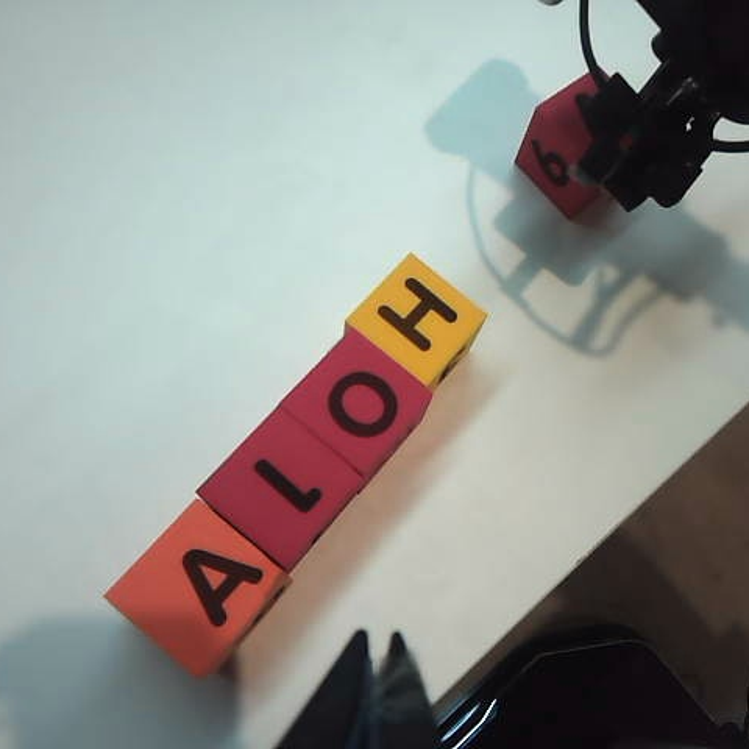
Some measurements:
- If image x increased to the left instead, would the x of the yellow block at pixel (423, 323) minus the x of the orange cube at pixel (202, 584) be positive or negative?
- Negative
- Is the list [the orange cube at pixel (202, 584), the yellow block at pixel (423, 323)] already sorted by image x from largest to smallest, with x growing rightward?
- No
